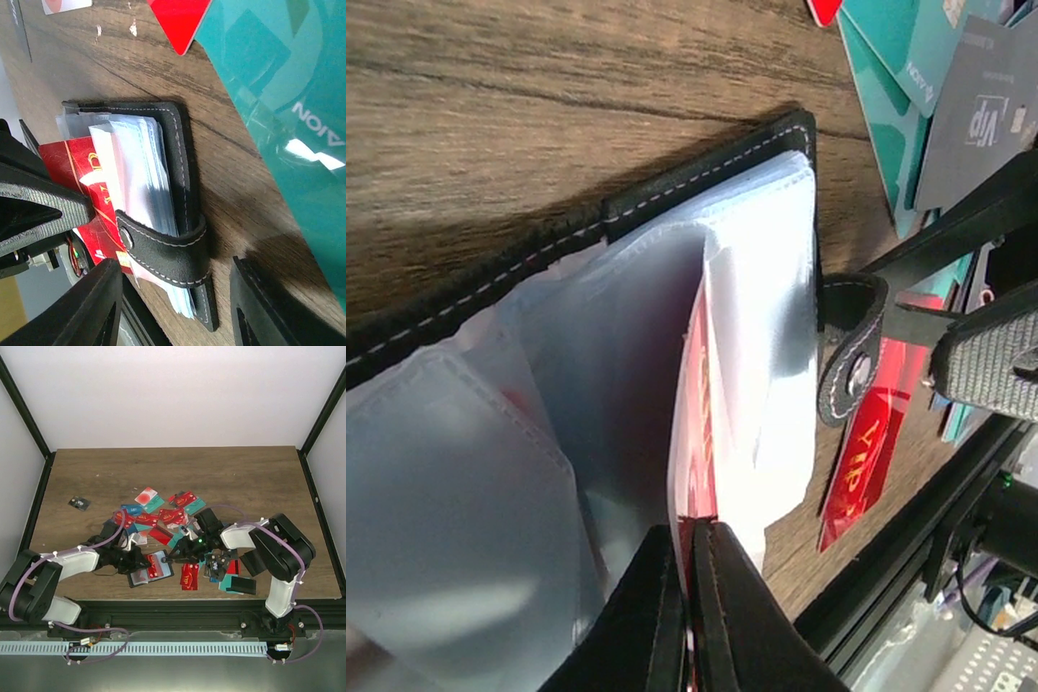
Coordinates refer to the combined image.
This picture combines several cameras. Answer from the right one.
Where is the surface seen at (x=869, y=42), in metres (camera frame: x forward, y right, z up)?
(0.126, 0.040, 0.068)

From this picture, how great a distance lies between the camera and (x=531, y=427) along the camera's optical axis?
0.078m

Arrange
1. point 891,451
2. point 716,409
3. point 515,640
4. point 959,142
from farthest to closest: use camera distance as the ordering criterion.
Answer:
point 891,451
point 959,142
point 716,409
point 515,640

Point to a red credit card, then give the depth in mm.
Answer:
(702, 418), 99 mm

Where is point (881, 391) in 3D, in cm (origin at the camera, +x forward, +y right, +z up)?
(20.3, 6.8, -1.6)

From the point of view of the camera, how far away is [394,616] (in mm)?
66

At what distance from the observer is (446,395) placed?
6.7 cm

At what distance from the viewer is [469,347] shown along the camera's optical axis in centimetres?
7.1

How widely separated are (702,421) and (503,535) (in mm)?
38

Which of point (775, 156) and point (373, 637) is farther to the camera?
point (775, 156)

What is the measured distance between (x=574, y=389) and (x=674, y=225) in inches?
1.17

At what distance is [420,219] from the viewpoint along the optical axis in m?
0.067

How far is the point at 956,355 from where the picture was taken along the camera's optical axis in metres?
0.118

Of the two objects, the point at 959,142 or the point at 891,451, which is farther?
the point at 891,451

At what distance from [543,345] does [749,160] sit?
54mm

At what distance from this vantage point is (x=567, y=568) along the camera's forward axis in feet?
0.291

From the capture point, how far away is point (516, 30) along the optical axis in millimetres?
69
